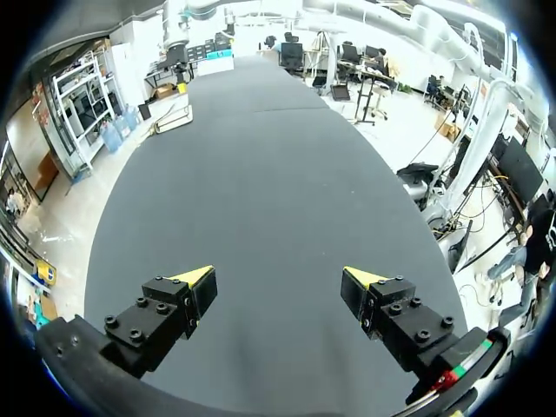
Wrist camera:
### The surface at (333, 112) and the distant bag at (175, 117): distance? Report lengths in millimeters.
approximately 580 mm

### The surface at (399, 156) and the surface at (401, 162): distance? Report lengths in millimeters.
approximately 110 mm

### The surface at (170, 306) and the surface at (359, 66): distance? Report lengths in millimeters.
approximately 2387 mm

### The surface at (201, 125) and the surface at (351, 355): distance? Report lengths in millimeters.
approximately 654 mm

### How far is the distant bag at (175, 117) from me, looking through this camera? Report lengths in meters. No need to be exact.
approximately 0.56 m

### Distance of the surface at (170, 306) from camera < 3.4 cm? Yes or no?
no

